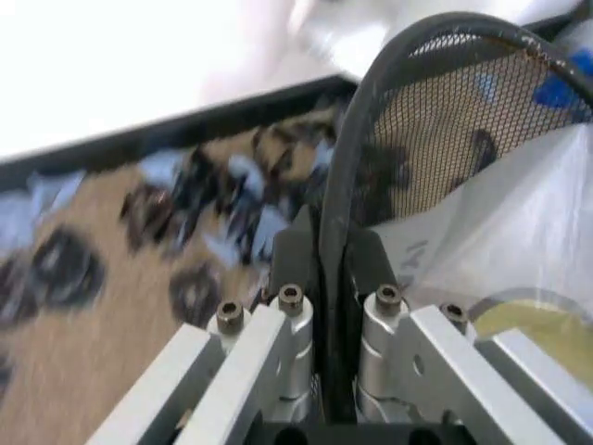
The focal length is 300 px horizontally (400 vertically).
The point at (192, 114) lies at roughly 37.4 centimeters from the camera.
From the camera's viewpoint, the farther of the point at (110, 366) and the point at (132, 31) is the point at (110, 366).
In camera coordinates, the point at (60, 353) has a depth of 32.9 centimeters.
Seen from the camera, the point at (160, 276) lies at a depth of 36.9 centimeters.
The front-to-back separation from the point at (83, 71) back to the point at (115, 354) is 6.4 centimeters.
